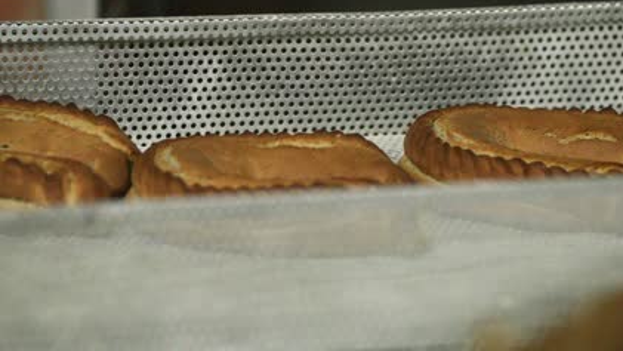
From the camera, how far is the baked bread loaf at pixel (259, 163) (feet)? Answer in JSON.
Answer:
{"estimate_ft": 5}
